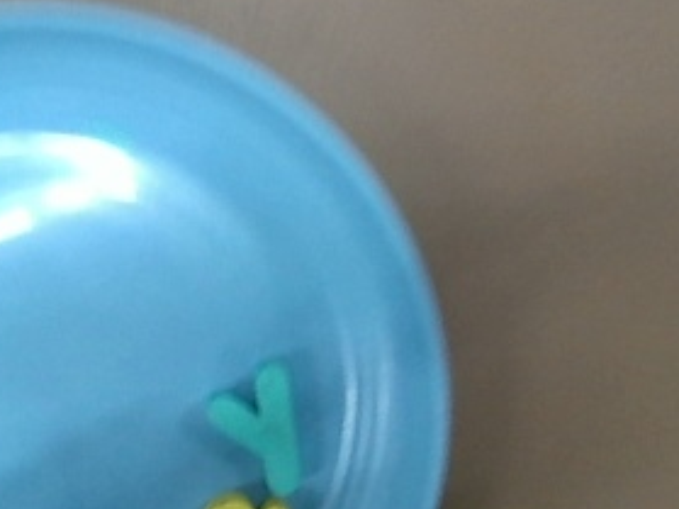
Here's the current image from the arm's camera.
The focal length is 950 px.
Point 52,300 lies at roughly 23.4 cm from the camera.
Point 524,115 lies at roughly 26.2 cm from the camera.
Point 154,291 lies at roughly 23.9 cm from the camera.
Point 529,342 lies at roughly 26.8 cm from the camera.
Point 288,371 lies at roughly 24.8 cm from the camera.
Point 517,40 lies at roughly 26.0 cm from the camera.
